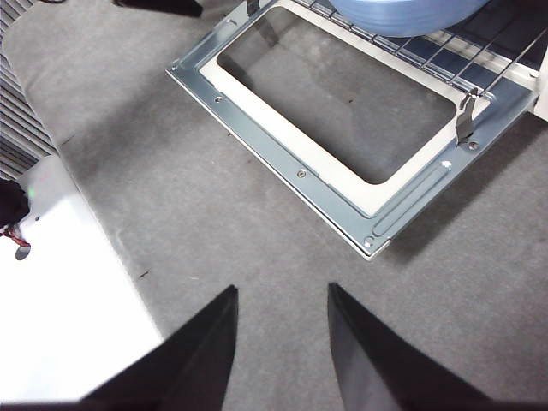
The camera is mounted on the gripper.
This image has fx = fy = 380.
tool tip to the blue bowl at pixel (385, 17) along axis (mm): 159
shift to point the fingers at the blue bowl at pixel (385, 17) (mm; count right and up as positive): (+64, +93)
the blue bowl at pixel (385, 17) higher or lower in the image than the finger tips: higher
